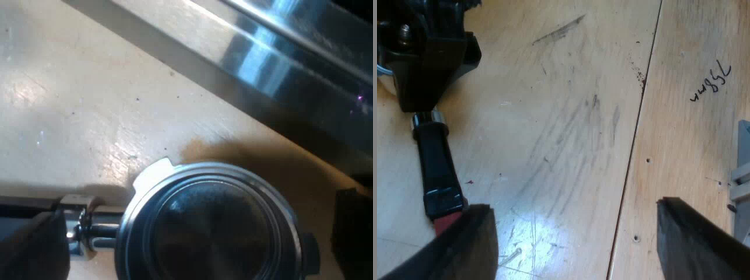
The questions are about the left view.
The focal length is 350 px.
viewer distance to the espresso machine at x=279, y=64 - 0.09 m
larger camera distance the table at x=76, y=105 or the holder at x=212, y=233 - the table
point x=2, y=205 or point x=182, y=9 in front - point x=182, y=9
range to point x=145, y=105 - 0.15 m
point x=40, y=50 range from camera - 0.16 m
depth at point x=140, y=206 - 0.10 m
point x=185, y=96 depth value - 0.15 m
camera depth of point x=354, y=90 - 0.08 m
